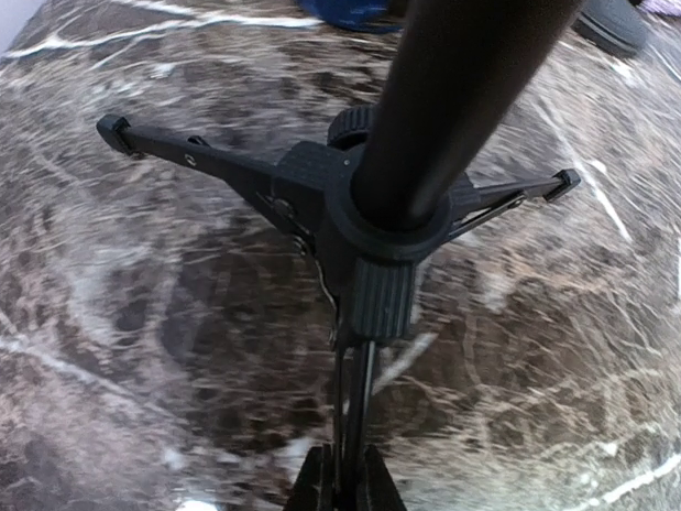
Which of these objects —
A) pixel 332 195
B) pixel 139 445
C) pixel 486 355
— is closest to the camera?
pixel 332 195

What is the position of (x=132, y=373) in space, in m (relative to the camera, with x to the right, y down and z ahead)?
(-0.072, 0.041, 0.112)

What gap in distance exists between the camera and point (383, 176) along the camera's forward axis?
0.052m

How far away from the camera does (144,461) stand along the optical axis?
0.104 metres

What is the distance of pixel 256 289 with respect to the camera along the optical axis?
0.126 metres

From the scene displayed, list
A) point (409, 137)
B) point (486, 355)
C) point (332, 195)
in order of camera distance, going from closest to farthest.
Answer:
point (409, 137) → point (332, 195) → point (486, 355)

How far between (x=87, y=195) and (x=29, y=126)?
0.205ft

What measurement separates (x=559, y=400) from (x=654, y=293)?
85mm

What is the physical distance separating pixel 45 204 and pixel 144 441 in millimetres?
103

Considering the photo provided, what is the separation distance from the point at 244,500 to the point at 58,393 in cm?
7.8

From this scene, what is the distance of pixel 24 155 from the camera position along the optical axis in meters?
0.127

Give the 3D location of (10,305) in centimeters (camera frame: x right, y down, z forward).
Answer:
(-13.3, 2.0, 11.0)

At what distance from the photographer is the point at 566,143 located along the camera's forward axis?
0.163 meters

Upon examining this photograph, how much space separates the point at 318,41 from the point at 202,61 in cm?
5.5

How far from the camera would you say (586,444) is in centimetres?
12.3

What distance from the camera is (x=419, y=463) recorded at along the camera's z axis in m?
0.116

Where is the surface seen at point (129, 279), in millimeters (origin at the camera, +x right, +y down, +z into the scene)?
(-76, 8, 121)

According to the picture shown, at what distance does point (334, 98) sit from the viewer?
5.93 inches

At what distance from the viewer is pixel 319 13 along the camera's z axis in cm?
15.8

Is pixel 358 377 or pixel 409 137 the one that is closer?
pixel 409 137

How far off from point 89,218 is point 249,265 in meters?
0.069

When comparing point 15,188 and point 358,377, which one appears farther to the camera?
point 15,188

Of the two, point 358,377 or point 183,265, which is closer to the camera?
point 358,377
